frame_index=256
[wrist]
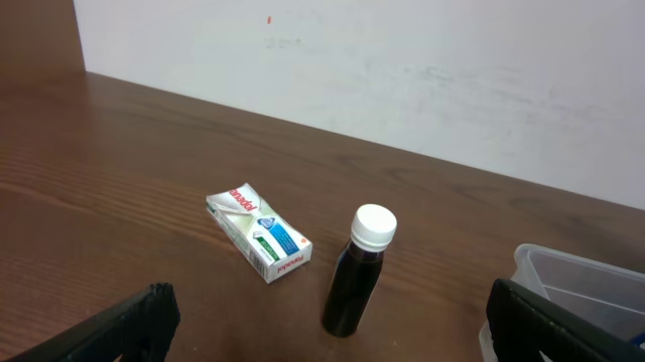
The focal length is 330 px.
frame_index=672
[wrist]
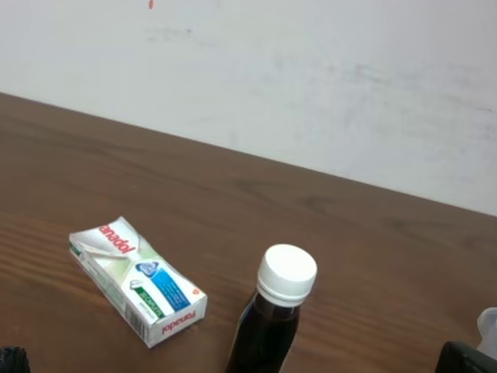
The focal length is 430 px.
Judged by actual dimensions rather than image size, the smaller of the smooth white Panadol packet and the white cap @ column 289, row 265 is the white cap.
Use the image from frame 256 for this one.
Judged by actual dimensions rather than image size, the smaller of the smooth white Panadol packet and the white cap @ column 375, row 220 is the white cap.
